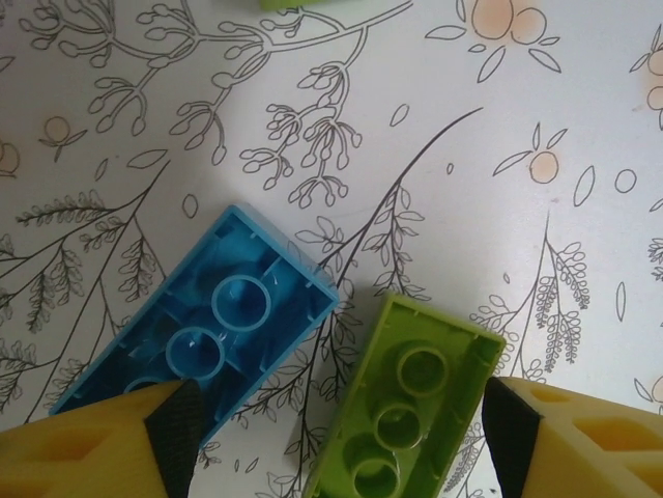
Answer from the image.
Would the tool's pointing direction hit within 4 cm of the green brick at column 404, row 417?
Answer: Yes
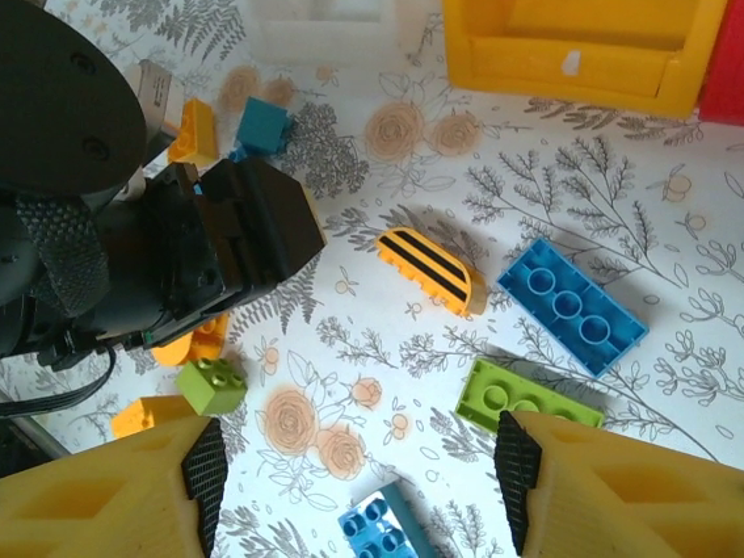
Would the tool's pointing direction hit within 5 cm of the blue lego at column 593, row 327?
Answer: No
